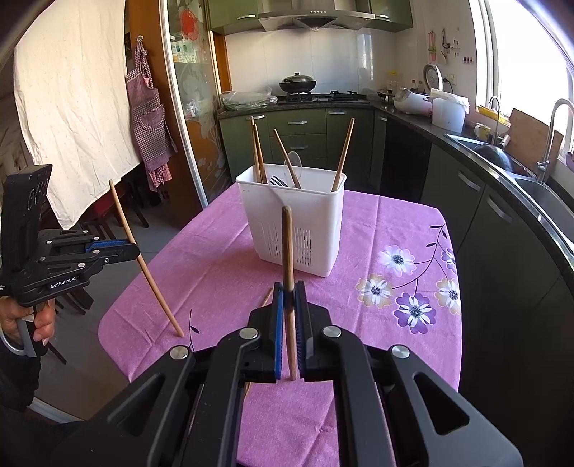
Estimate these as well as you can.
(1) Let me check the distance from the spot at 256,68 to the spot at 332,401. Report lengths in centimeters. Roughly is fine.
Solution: 241
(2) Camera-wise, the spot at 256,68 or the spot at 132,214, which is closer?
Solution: spot at 256,68
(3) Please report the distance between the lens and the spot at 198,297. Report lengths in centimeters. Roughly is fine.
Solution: 34
